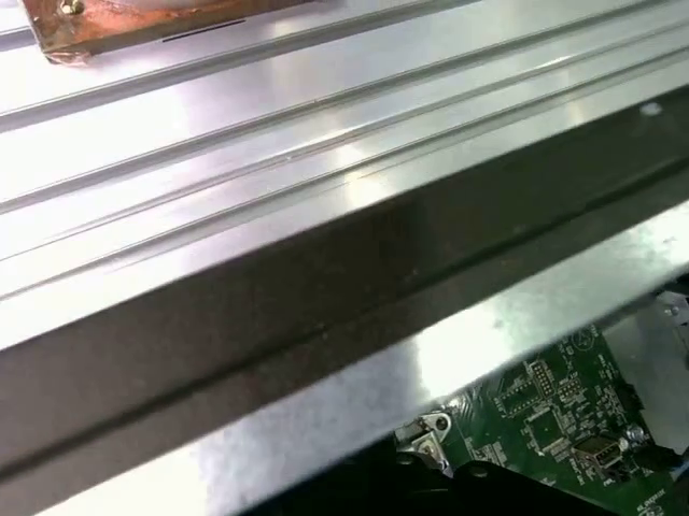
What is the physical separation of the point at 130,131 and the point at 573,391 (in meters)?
0.244

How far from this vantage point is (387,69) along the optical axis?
8.99 inches

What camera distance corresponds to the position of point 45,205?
186 millimetres

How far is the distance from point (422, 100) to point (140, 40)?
14.5cm

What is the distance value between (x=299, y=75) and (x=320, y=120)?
0.093ft

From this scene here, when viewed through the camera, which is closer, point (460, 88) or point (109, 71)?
point (109, 71)

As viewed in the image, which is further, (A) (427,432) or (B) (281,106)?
(B) (281,106)

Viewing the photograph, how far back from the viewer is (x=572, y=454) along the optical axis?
0.650 ft

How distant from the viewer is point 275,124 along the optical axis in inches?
8.33

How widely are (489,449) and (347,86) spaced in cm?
19.1

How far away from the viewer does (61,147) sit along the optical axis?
191mm

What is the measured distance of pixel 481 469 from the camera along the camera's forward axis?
10.7 cm

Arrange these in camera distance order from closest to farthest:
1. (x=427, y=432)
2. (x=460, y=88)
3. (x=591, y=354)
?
(x=427, y=432) → (x=591, y=354) → (x=460, y=88)

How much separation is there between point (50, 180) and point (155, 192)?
0.045 meters

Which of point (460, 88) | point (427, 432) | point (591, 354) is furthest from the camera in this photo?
point (460, 88)

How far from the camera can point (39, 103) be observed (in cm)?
19.4

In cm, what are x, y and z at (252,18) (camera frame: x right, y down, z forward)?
(-4.8, -13.0, 22.4)

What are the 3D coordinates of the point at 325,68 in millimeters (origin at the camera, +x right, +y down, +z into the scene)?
(-9, -103, 224)

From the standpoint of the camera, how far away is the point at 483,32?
0.241 meters

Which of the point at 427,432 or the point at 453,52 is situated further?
the point at 453,52

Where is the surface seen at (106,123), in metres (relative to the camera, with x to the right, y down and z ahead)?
(-0.111, -0.066, 0.197)

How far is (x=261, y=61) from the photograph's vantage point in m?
0.219

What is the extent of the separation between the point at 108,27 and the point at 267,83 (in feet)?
0.257
